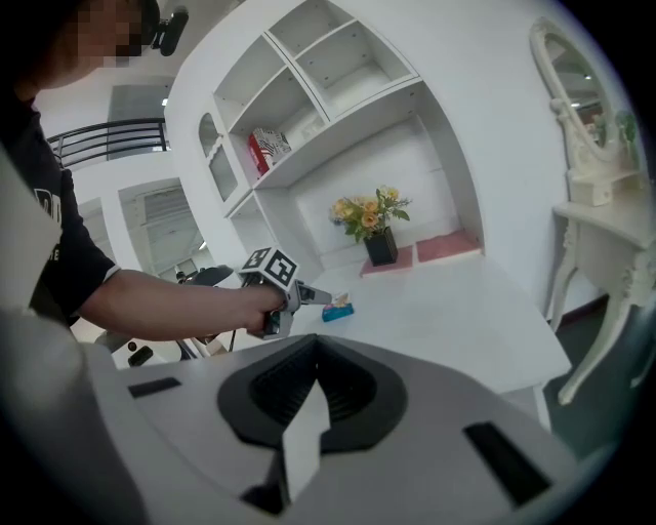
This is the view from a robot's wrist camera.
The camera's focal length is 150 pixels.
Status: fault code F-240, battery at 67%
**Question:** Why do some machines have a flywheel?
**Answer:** A flywheel stores rotational energy and helps keep the machine's speed steady.

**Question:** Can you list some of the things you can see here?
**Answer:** Desk, shelves, flowers, mirror, dressing table, person's arm, hand-held gripper

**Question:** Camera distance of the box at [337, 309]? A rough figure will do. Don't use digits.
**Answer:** Forty-one centimetres

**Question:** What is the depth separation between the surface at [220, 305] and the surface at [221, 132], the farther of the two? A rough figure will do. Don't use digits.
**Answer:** Thirty centimetres

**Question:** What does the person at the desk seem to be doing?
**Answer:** Using a hand-held gripper near a small blue item

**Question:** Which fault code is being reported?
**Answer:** F-240

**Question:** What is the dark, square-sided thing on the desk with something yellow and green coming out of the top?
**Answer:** It is a dark pot or vase holding yellow flowers with green leaves.

